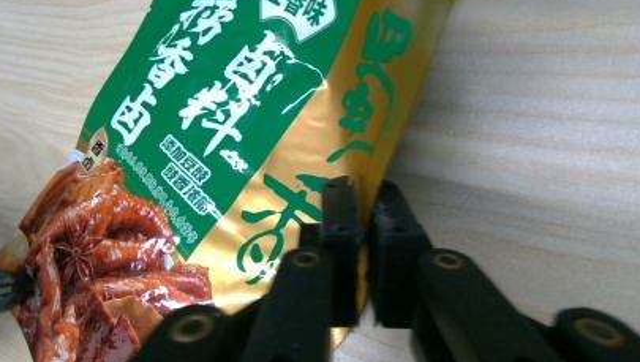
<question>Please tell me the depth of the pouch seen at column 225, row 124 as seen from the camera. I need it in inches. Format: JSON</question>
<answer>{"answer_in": 5.0}</answer>
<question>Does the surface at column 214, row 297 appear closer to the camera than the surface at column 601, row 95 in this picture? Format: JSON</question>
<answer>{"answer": false}</answer>
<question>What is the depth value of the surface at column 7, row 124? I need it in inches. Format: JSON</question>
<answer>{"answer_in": 8.1}</answer>
